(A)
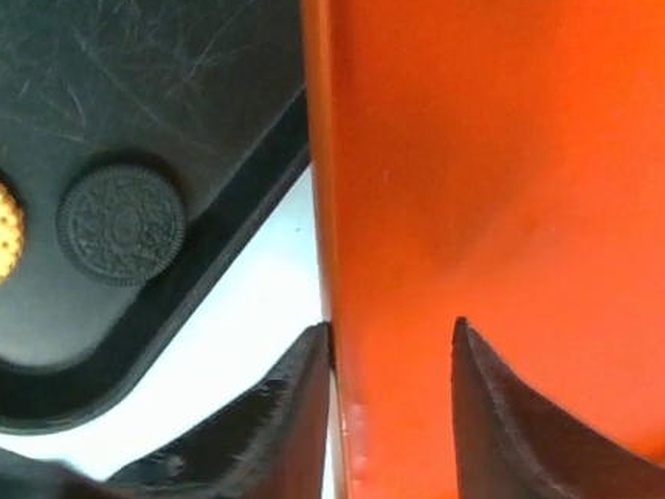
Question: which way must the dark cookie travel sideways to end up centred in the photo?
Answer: right

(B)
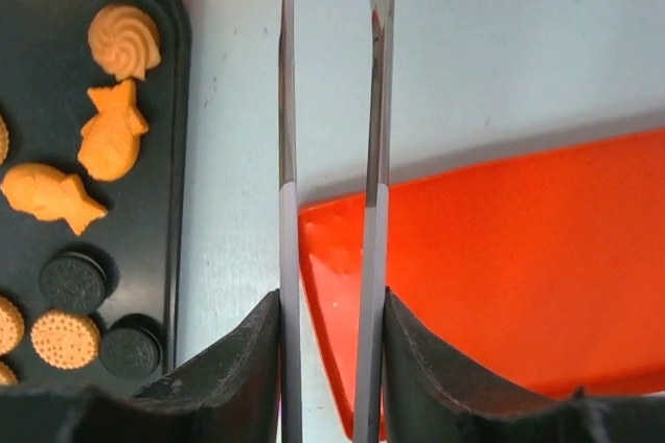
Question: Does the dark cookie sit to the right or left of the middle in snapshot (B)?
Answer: left

